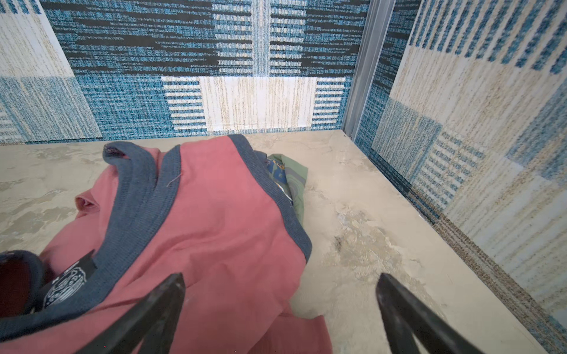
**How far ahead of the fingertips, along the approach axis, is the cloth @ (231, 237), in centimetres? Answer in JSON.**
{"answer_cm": 5.6}

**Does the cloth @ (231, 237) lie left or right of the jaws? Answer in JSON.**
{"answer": "left"}

